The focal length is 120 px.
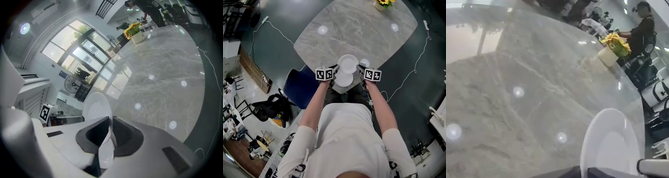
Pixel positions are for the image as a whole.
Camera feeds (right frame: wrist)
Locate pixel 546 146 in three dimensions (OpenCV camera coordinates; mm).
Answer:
(-19, 86, 175)

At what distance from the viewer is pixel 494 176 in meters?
0.115

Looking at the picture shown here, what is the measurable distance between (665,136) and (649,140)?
579 mm

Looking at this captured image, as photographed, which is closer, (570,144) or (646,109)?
(570,144)

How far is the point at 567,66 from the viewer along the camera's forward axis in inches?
14.42

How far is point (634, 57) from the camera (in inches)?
69.68

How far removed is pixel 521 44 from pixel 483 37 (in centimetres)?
8.8

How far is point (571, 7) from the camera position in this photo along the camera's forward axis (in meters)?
4.224

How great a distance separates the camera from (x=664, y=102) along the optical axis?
296.1 cm

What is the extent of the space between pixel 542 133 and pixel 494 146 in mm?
73

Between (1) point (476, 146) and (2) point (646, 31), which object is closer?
(1) point (476, 146)

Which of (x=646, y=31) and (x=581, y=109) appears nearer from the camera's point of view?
(x=581, y=109)

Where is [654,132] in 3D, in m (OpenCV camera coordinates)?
(2.618, 1.129, 2.508)

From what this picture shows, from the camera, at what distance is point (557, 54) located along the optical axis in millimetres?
377

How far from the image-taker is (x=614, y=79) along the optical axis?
586 millimetres

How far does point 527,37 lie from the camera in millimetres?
334

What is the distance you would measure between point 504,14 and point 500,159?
1.269 feet
